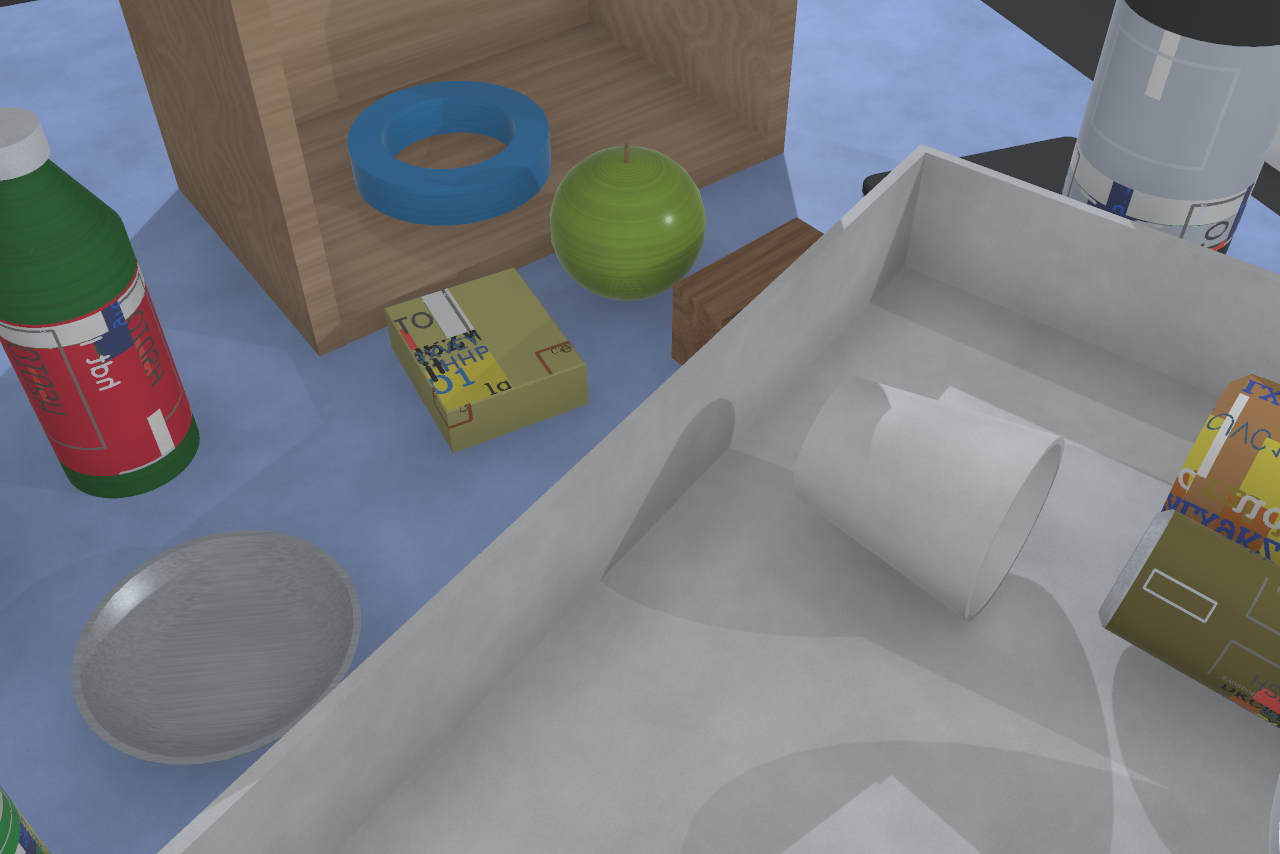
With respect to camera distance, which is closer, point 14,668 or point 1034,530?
point 14,668

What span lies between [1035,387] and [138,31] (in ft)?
1.622

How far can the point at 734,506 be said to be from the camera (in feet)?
1.812

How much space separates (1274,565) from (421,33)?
572 mm

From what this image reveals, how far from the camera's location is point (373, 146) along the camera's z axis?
695 millimetres

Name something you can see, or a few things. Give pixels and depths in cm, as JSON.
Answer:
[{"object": "bowl", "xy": [216, 647], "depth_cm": 49.9}, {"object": "box", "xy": [486, 358], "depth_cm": 58.6}]

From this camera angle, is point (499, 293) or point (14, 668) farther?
point (499, 293)

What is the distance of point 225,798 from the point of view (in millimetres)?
375

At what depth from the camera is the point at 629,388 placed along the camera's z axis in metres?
0.611

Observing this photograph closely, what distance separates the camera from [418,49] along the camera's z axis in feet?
2.557

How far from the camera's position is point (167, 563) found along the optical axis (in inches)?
20.09

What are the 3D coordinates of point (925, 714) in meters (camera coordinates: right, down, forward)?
(0.110, 0.111, 0.477)

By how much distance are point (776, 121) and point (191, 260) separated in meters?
0.347

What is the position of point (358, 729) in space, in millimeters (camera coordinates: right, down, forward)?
(-94, 101, 414)

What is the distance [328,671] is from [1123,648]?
0.317m

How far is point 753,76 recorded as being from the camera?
0.727 m

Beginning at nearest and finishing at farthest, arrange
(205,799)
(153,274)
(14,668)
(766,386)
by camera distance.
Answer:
(205,799) < (14,668) < (766,386) < (153,274)

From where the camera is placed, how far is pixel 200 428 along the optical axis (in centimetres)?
59.3
